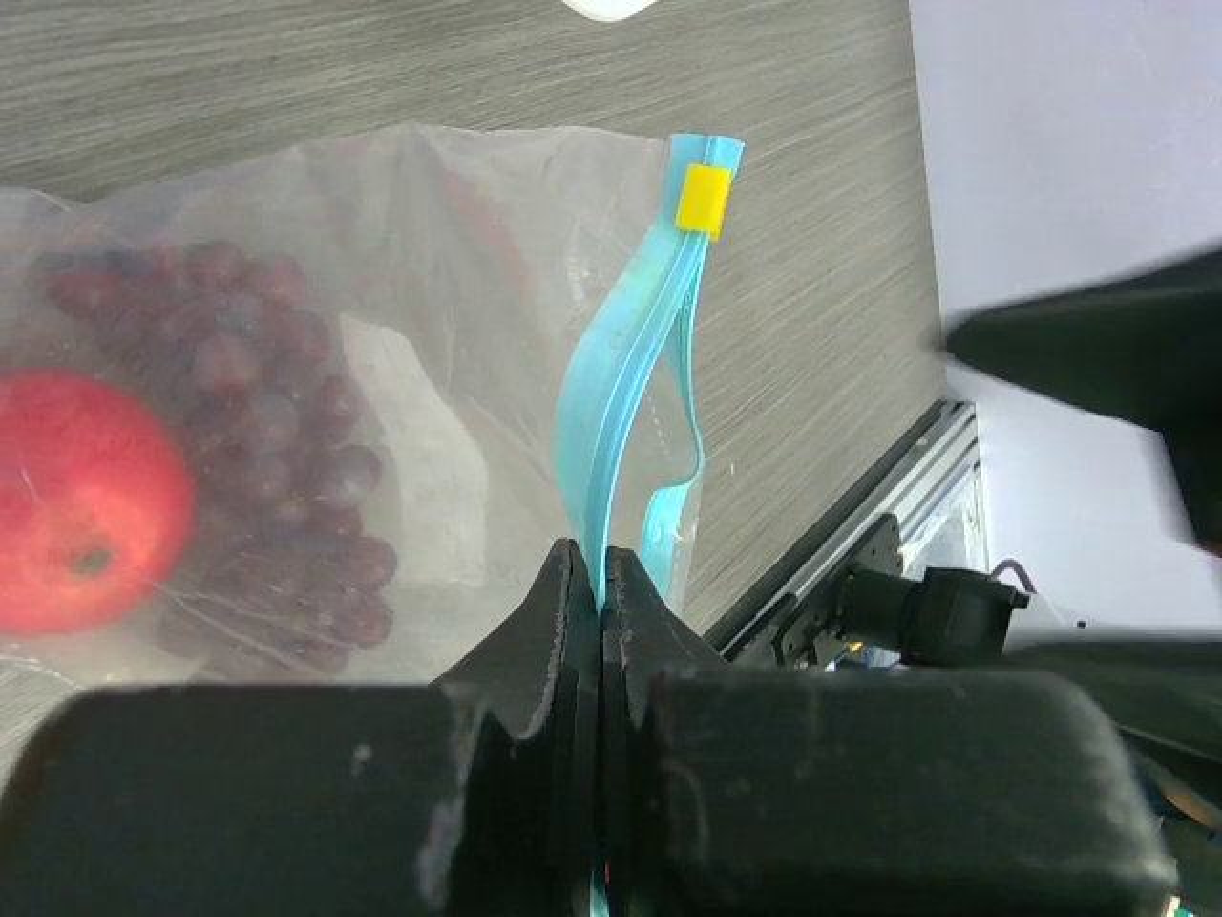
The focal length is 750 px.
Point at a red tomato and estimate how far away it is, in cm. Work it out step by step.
Location: (96, 478)
Edge pixels: (97, 383), (97, 623)
Apparent span = 623 - 383 = 240 px
Physical span ~ 8.4 cm
Distance = focal length * physical span / apparent span = 750 * 8.4 / 240 = 26.2 cm
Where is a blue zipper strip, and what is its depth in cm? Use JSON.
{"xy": [646, 314], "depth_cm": 13.6}
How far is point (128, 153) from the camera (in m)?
0.260
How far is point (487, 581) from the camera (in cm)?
38.6
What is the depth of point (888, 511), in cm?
70.4
